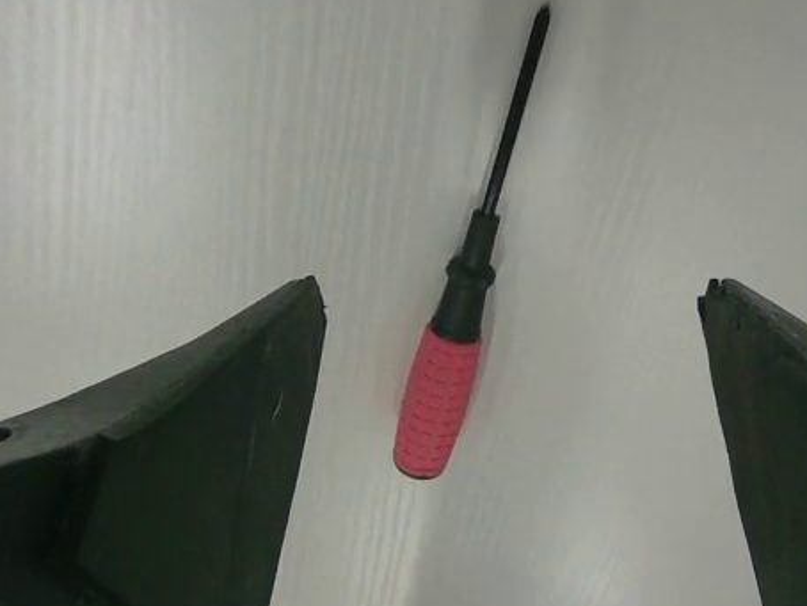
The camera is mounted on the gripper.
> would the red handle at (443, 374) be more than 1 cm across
Yes.
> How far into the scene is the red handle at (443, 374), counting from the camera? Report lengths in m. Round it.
Somewhere near 0.26 m.
